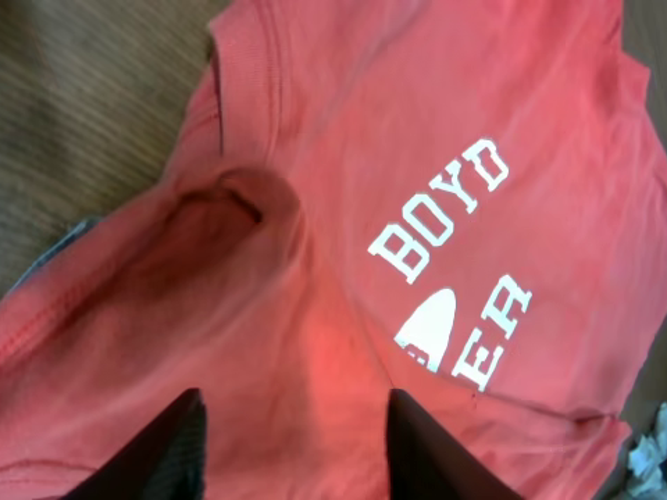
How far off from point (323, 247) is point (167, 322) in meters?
0.07

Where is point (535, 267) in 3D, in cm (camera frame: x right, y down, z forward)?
(13.9, 1.2, 32.1)

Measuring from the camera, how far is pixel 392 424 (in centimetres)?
8.8

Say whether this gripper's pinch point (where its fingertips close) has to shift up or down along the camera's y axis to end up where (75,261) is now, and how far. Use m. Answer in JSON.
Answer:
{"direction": "up", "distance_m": 0.030}

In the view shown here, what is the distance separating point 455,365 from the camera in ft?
0.95

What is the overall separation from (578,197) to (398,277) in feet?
0.60

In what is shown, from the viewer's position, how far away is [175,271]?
15.0 centimetres

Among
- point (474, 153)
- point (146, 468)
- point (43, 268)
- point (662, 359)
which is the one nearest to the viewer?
point (146, 468)

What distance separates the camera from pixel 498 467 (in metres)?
0.35

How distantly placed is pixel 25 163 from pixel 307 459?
6.73 inches

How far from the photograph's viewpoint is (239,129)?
155mm

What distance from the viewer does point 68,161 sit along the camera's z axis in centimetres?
12.6

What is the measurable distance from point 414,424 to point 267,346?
111 mm

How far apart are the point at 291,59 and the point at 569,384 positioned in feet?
1.25

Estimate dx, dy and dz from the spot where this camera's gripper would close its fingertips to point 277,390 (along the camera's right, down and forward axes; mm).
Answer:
(-16, 26, 96)

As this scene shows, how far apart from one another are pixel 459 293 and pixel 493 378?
0.09m

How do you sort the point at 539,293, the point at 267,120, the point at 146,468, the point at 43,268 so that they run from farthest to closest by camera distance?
the point at 539,293 > the point at 267,120 > the point at 43,268 > the point at 146,468

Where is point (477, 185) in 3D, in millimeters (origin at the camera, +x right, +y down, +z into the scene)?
(78, -35, 252)

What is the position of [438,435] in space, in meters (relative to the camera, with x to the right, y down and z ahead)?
(0.017, 0.030, 0.073)

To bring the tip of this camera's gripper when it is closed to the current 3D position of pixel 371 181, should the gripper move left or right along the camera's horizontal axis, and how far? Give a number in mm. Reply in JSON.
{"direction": "right", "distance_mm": 25}

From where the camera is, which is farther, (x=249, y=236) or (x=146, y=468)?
(x=249, y=236)

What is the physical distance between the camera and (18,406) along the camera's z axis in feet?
0.41

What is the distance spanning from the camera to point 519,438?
1.208 ft

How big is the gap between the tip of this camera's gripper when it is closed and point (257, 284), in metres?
0.08

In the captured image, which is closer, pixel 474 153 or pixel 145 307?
pixel 145 307

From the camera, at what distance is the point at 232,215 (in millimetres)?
162

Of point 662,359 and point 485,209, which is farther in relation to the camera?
point 662,359
